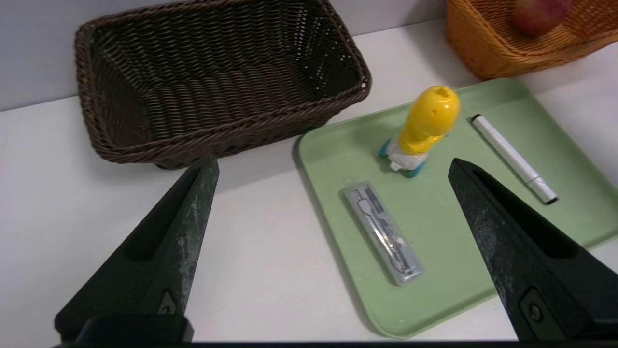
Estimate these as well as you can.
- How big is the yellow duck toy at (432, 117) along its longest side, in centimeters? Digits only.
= 11.7
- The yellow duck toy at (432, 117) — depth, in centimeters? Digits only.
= 32.5
